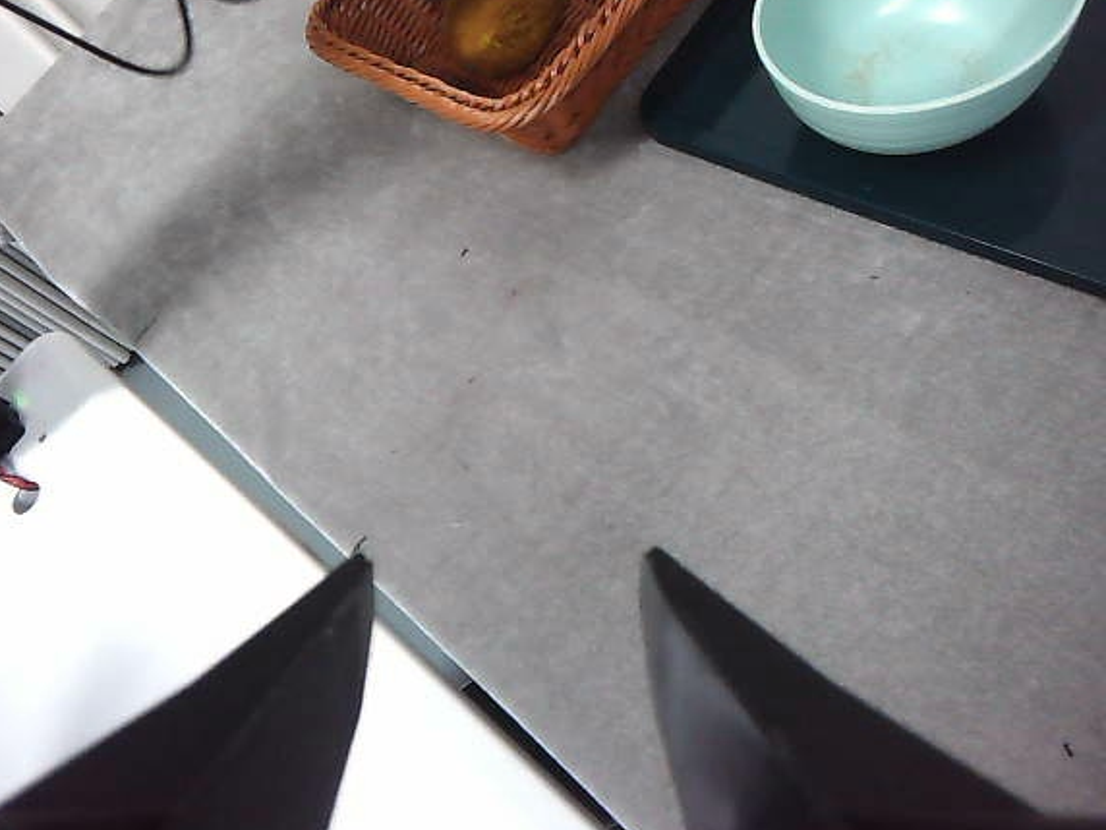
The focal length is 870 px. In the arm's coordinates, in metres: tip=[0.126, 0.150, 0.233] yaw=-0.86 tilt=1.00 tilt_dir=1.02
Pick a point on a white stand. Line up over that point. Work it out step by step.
White stand: pixel (103, 550)
Going straight down, the gripper lands at: (783, 777)
Error right in the picture: about -0.325 m
Error up in the picture: about 0.122 m
Picture right, in the arm's axes = (cos(yaw), sin(yaw)) = (cos(-0.86), sin(-0.86)) = (0.652, -0.758)
Picture up, in the arm's axes = (-sin(yaw), cos(yaw)) = (0.758, 0.652)
Move = error right * picture right + error up * picture up = -0.325 * (0.652, -0.758) + 0.122 * (0.758, 0.652) = (-0.119, 0.326) m
New position = tip + move = (0.126, 0.150) + (-0.119, 0.326) = (0.007, 0.476) m
Distance to move = sqrt((-0.119)^2 + 0.326^2) = 0.347 m
Lined up before moving (within 0.02 m)? 0.347 >= 0.02, so no
